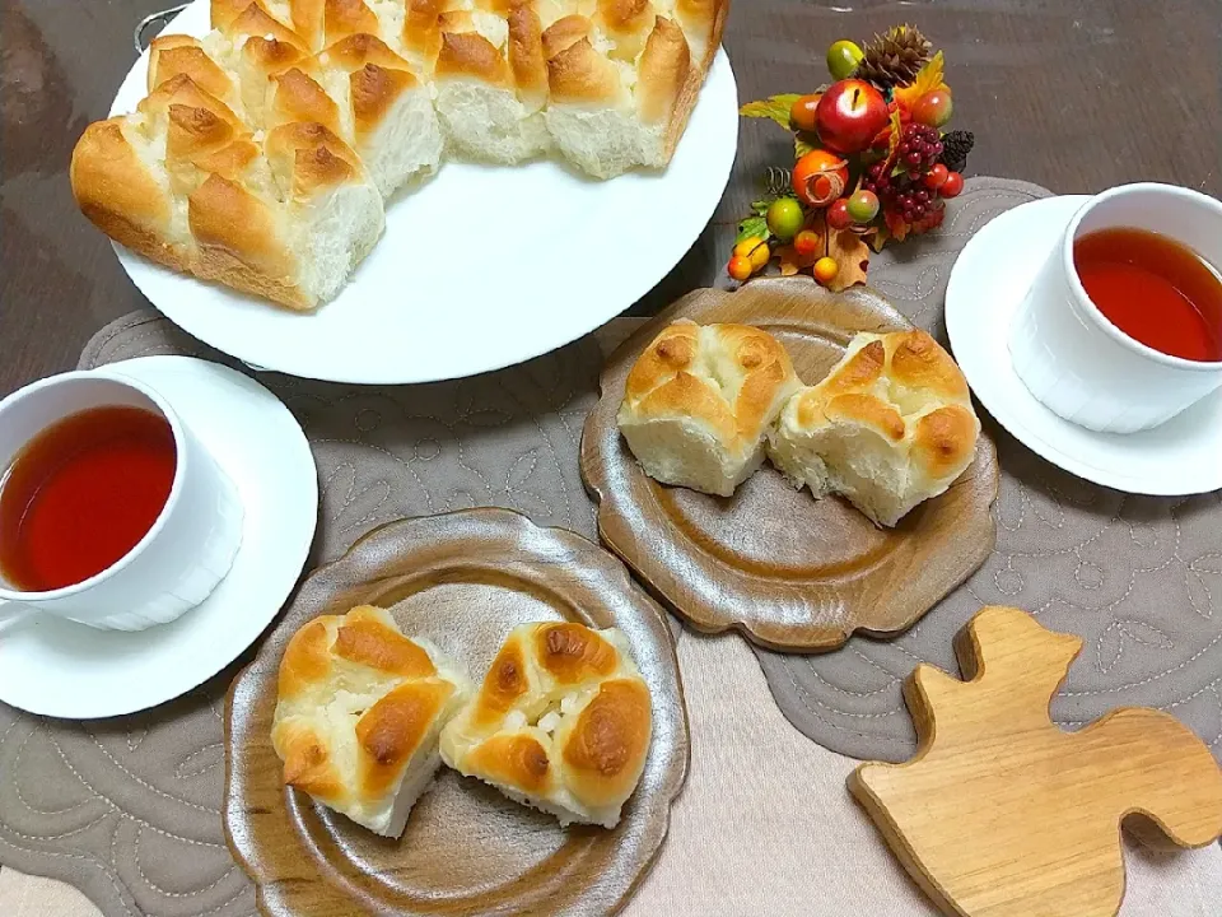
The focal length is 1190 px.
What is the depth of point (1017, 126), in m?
0.61
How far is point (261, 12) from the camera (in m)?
0.51
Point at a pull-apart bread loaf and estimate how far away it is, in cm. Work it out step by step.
Pixel: (363, 715)
Edge pixels: (358, 608), (371, 829)
Size in the image = sqrt((371 - 358)**2 + (829 - 608)**2) = 221 px
Physical size ~ 7.9 cm
Distance = focal length * physical size / size in the image = 1190 * 7.9 / 221 = 42.5 cm
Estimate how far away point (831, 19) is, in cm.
64.0
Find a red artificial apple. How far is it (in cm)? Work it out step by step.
Pixel: (850, 116)
Edge pixels: (828, 148), (871, 85)
Size in the image = sqrt((871 - 828)**2 + (148 - 85)**2) = 76 px
Physical size ~ 3.3 cm
Distance = focal length * physical size / size in the image = 1190 * 3.3 / 76 = 51.7 cm
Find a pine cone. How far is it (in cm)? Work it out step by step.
Pixel: (894, 57)
Edge pixels: (858, 78), (927, 40)
Size in the image = sqrt((927 - 858)**2 + (78 - 40)**2) = 79 px
Physical size ~ 3.5 cm
Distance = focal length * physical size / size in the image = 1190 * 3.5 / 79 = 52.7 cm
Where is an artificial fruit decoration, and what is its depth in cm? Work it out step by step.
Pixel: (857, 163)
Edge pixels: (783, 273), (933, 51)
Size in the image = sqrt((933 - 783)**2 + (273 - 51)**2) = 268 px
Physical size ~ 11.9 cm
Distance = focal length * physical size / size in the image = 1190 * 11.9 / 268 = 52.8 cm
